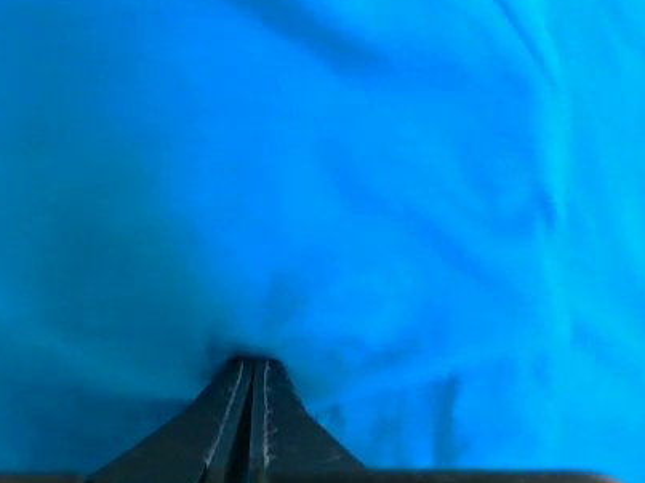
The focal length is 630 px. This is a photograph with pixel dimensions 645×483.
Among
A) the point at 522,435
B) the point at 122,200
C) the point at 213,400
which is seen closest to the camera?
the point at 213,400

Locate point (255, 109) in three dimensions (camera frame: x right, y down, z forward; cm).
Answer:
(-1.4, -2.7, 13.3)

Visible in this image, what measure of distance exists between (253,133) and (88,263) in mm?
44

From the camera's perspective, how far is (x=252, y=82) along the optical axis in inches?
5.20

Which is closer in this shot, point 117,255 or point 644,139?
point 117,255

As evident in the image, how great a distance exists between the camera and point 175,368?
0.135 meters

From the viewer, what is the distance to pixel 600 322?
15.5 cm

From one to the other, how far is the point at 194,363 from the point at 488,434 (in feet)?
0.236

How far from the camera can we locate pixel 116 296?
13.2cm

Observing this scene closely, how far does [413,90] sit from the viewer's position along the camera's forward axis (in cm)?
14.0

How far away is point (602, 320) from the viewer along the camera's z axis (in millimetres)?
155

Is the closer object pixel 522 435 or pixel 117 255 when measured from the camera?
pixel 117 255

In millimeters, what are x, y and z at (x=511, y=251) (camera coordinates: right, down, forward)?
(43, 3, 146)

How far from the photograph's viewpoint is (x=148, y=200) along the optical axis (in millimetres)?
130

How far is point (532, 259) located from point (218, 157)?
75 mm

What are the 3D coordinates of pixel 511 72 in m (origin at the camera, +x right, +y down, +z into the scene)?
(0.041, -0.036, 0.143)

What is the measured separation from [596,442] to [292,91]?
0.365 feet

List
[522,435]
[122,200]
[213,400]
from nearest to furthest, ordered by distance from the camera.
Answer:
[213,400]
[122,200]
[522,435]

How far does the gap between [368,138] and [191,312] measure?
0.054 meters

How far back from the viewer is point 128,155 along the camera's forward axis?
0.129 metres

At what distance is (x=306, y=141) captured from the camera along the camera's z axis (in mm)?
136

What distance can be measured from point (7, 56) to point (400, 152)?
0.271 ft
